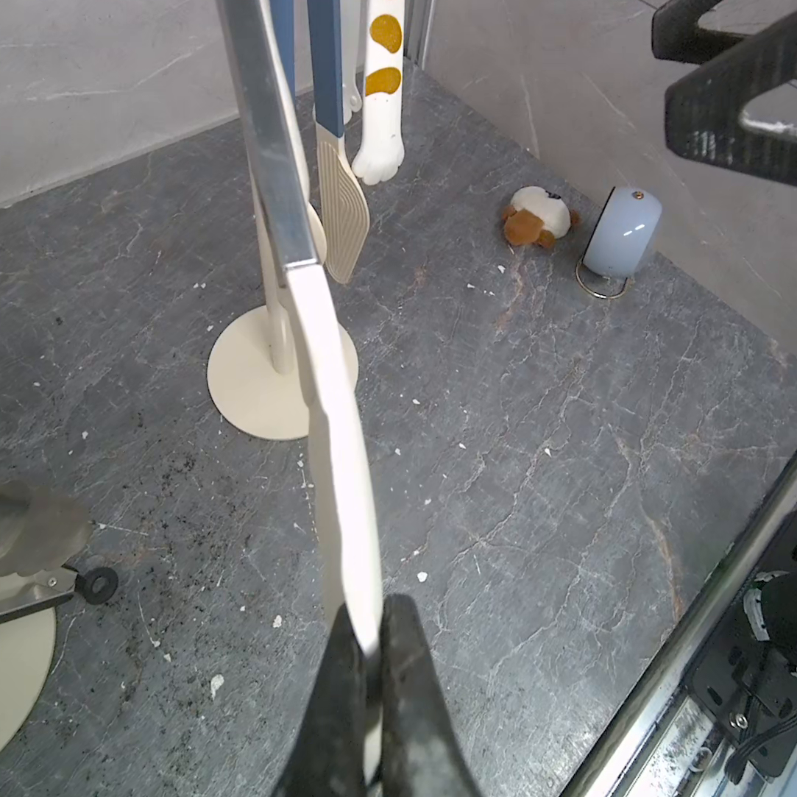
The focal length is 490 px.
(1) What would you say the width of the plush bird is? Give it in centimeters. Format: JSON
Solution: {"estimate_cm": 7.9}
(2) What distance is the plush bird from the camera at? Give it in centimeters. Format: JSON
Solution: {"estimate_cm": 57.0}
